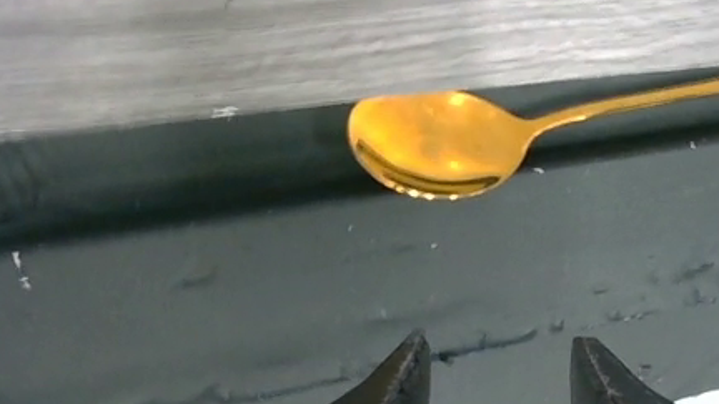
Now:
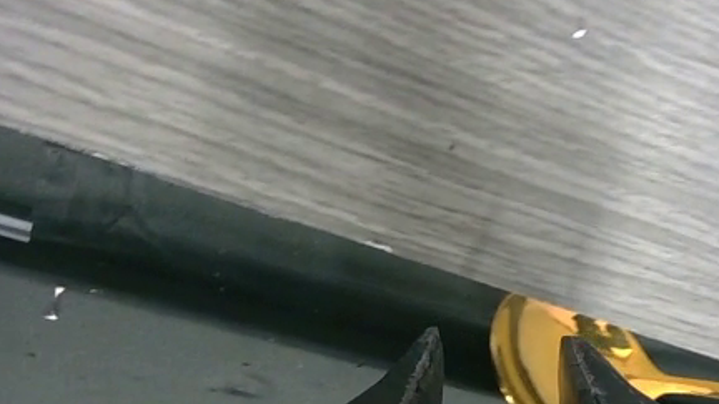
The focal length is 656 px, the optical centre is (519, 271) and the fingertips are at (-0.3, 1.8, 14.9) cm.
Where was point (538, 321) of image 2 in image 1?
[380, 113]
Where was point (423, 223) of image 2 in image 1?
[247, 75]
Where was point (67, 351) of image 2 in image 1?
[52, 305]
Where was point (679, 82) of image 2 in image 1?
out of view
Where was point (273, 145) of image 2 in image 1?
[95, 67]
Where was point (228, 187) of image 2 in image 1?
[84, 117]
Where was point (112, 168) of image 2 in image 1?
[0, 149]
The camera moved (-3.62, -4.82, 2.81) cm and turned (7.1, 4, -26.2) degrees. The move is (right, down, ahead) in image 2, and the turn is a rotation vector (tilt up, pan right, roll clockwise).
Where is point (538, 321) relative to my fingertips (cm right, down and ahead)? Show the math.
Same point in image 1: (380, 113)
Lens distortion: small
Without the rotation = (380, 113) rotated by (-7.1, -4, 26.2) degrees = (403, 138)
Parallax in y = 138 - 321 = -183 px
Pixels from centre = 138 - 271 = -133 px
Depth = (focal length · move down - pixels from centre · move ahead) / parallax = (656 · (-4.82) - (-133) · 2.81) / (-183) = (-3161.92 - (-373.73)) / (-183) = -2788.19 / (-183) = 15.2 cm
Right of the camera = (x - centre x) · depth / focal length = (538 - 519) · 15.2 / 656 = 0.4 cm
Down from the camera = (y - centre y) · depth / focal length = (321 - 271) · 15.2 / 656 = 1.2 cm
Offset = (right, down, depth) - fingertips = (0.4, 1.2, 15.2) - (-0.3, 1.8, 14.9) = (0.7, -0.6, 0.3) cm
Would closing now pinch that exact spot? maybe
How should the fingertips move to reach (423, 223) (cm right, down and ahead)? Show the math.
Same point in image 1: (247, 75)
Lens distortion: small
Without the rotation = (247, 75) rotated by (-7.1, -4, 26.2) degrees = (302, 47)
Parallax in y = 47 - 223 = -176 px
Pixels from centre = 47 - 271 = -224 px
Depth = (focal length · move down - pixels from centre · move ahead) / parallax = (656 · (-4.82) - (-224) · 2.81) / (-176) = (-3161.92 - (-629.44)) / (-176) = -2532.48 / (-176) = 14.4 cm
Right of the camera = (x - centre x) · depth / focal length = (423 - 519) · 14.4 / 656 = -2.1 cm
Down from the camera = (y - centre y) · depth / focal length = (223 - 271) · 14.4 / 656 = -1.1 cm
Offset = (right, down, depth) - fingertips = (-2.1, -1.1, 14.4) - (-0.3, 1.8, 14.9) = (-1.8, -2.9, -0.5) cm
Would closing now pinch that exact spot? no
